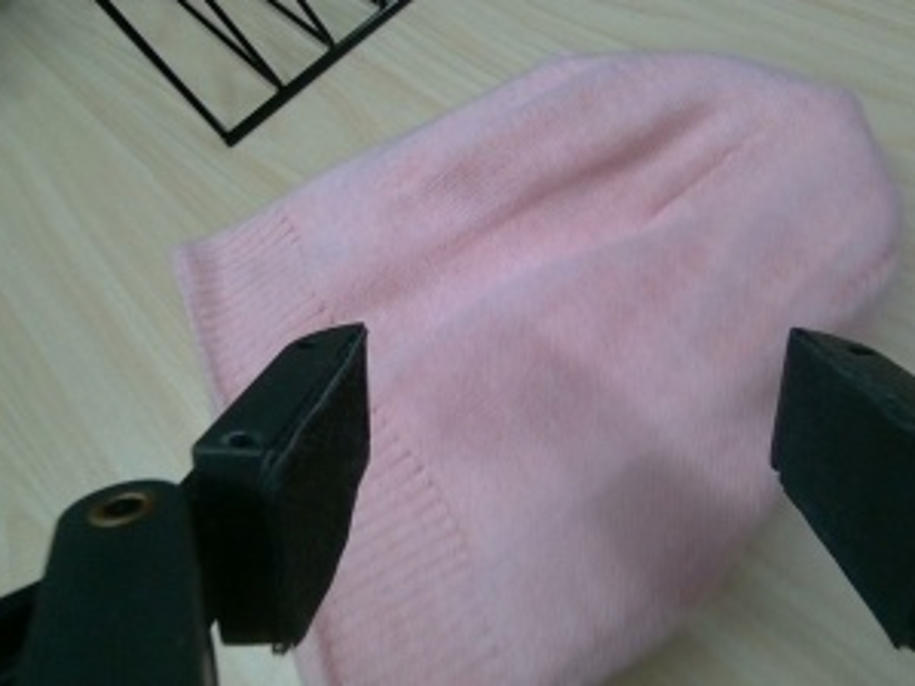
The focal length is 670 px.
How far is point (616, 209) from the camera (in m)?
0.194
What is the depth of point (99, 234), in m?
0.292
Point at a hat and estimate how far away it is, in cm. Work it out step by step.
Position in the image: (579, 332)
Endpoints: (489, 97), (664, 635)
Size in the image = √((664 - 489)² + (635 - 97)²) = 566 px
Physical size ≈ 15.8 cm
Depth = focal length × physical size / size in the image = 670 × 15.8 / 566 = 18.7 cm
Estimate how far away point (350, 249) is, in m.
0.218
